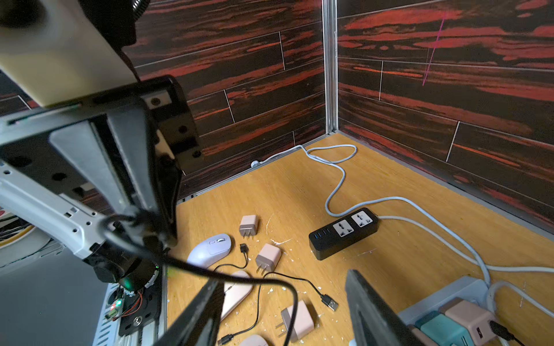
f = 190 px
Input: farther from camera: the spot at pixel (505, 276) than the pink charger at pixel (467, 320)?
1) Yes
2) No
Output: 1
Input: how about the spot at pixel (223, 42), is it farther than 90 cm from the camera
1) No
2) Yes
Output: 1
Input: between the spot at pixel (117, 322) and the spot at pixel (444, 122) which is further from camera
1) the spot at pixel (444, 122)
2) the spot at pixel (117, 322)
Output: 1
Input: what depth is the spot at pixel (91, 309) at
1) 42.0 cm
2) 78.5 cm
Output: 1
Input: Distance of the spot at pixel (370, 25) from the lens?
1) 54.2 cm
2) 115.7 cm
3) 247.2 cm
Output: 1
